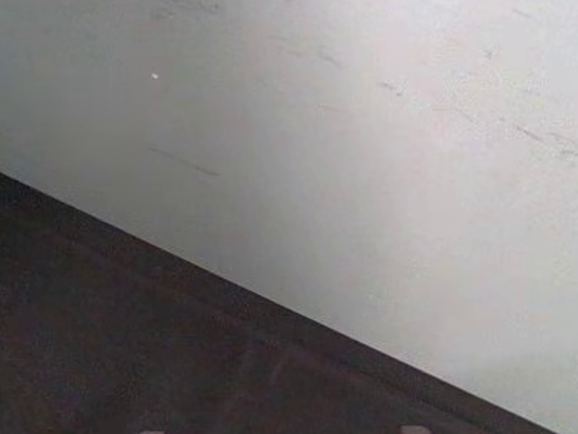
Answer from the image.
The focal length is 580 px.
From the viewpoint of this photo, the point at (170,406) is 30.2 centimetres away.
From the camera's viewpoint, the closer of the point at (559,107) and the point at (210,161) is the point at (559,107).
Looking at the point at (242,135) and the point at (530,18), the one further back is the point at (242,135).
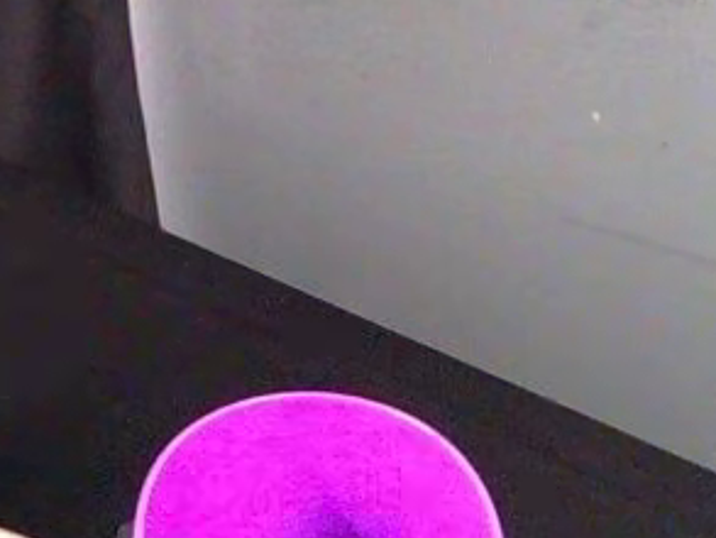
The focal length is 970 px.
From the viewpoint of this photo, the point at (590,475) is 45.1 centimetres away.
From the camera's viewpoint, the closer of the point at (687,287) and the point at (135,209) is the point at (687,287).
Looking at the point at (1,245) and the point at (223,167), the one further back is the point at (223,167).
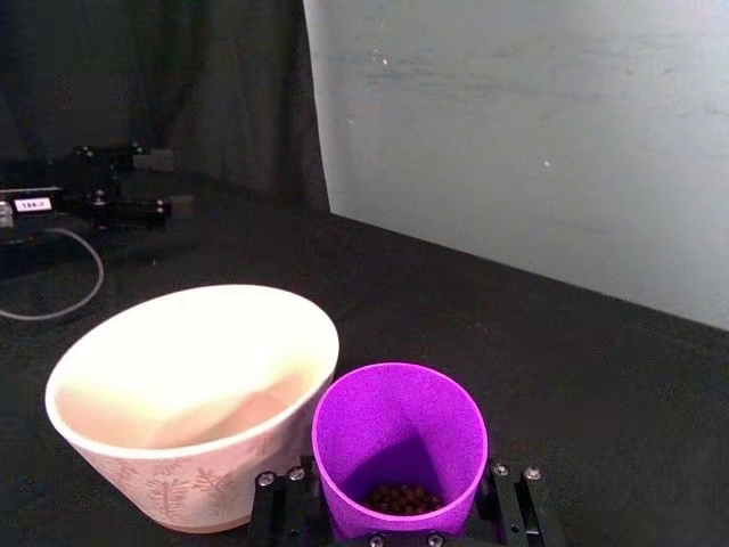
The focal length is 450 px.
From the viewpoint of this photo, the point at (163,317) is 26.4 centimetres away.
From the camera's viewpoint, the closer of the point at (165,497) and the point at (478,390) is the point at (165,497).
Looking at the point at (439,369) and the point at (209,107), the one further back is the point at (209,107).
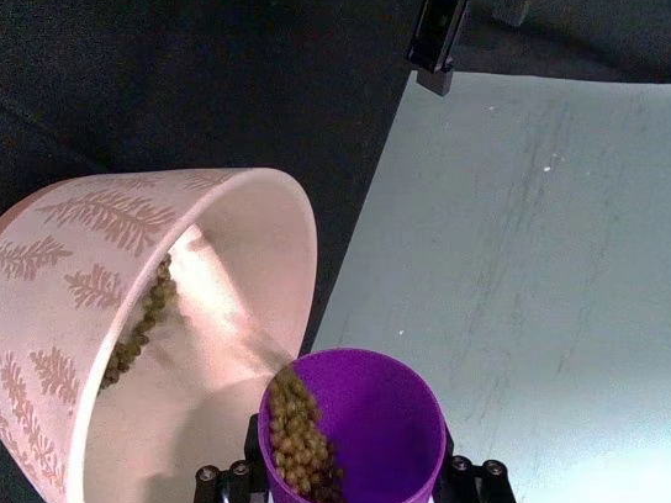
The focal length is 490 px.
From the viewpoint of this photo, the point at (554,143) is 79.0 centimetres away.
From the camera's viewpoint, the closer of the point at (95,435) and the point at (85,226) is the point at (85,226).
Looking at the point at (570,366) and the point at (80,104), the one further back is the point at (570,366).
